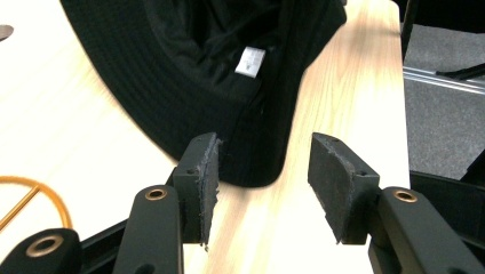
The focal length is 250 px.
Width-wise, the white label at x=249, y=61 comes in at 2.6cm.
